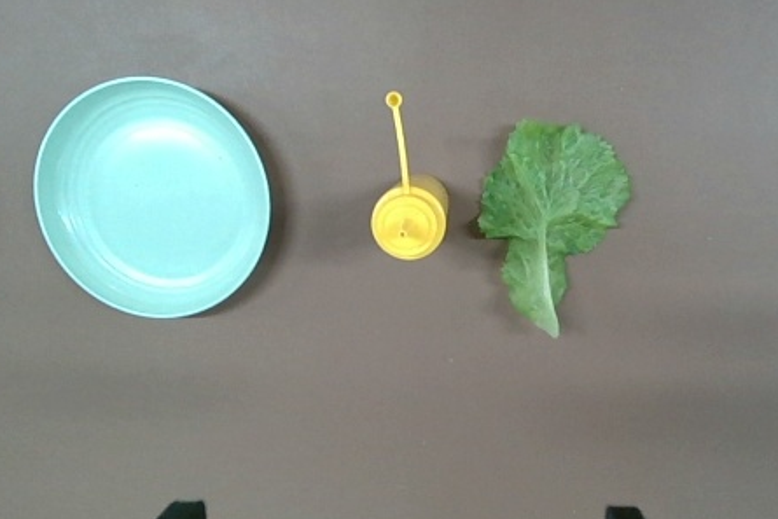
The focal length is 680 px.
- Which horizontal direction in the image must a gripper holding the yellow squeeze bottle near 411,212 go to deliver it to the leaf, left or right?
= right
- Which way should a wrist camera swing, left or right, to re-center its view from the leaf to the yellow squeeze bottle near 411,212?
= left
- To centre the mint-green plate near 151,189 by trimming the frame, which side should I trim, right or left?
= right
